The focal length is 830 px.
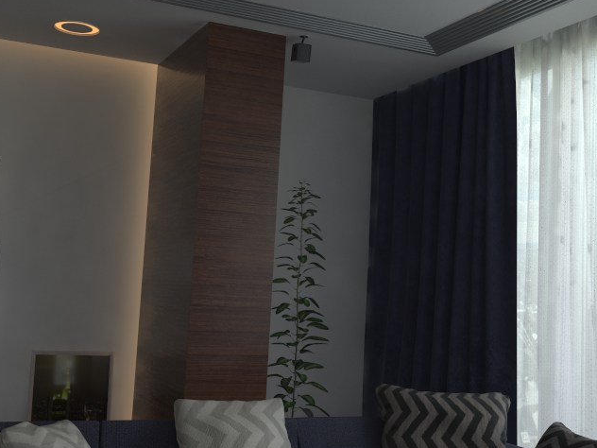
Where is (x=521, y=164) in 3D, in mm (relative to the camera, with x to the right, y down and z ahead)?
(1242, -329, 4634)

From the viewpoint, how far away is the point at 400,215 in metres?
5.60

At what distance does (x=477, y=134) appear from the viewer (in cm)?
489

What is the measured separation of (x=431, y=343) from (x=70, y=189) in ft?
8.07

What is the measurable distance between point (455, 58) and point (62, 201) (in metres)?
2.57

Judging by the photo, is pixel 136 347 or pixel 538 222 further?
pixel 136 347

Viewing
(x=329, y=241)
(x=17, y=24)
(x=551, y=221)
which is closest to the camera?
(x=551, y=221)

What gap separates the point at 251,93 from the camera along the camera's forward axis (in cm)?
453

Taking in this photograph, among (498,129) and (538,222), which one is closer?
(538,222)

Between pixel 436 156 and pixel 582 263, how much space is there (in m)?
1.39

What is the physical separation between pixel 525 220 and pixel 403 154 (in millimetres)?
1238

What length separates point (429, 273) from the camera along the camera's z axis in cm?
524

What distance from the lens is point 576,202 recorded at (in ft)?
13.8

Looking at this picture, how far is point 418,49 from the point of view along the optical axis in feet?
15.6

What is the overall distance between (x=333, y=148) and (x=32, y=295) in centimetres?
226

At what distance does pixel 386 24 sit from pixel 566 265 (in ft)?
5.08

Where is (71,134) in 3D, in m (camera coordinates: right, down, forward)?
(-1.44, -0.57, 5.27)

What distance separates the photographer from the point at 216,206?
4.42 metres

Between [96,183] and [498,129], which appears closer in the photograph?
[498,129]

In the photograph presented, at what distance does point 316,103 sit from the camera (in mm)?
5871

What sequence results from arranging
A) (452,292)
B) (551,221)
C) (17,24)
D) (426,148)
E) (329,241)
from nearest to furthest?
(551,221)
(17,24)
(452,292)
(426,148)
(329,241)

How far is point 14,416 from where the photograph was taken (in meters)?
5.04

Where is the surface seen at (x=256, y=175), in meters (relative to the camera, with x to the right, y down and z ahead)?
(-0.23, -0.26, 4.52)
